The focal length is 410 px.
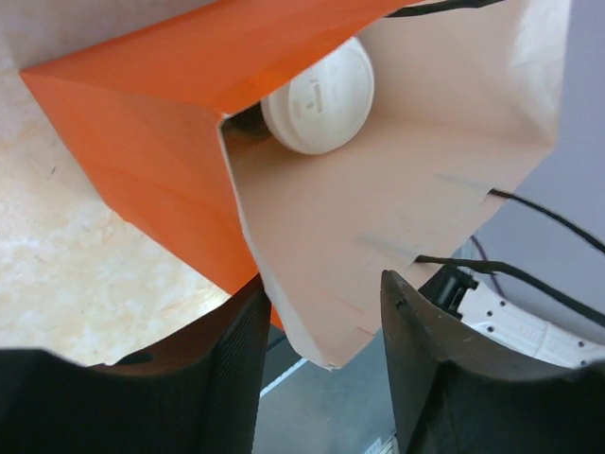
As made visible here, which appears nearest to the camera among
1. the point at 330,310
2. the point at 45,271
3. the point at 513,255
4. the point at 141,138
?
the point at 141,138

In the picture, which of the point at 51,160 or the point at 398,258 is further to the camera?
the point at 51,160

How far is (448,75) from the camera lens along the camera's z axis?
270mm

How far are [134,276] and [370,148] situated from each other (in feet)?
0.803

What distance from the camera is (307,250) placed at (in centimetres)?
23.5

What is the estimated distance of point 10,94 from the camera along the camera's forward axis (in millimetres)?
287

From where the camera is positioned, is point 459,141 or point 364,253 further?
point 459,141

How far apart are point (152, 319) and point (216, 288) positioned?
0.071 m

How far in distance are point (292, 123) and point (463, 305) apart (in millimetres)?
340

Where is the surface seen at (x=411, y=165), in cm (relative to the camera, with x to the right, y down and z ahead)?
(7.5, -4.2, 27.6)

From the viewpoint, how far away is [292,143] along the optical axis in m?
0.287

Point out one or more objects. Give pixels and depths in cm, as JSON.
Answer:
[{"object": "coffee", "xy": [318, 95], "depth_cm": 27.8}]

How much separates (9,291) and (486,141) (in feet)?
1.216

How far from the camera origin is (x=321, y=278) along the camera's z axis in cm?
21.6

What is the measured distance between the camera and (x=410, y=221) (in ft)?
0.769

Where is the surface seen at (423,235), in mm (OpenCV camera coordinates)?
(67, 5, 224)

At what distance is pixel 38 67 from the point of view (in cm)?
27.7

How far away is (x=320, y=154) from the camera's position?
30.4 centimetres
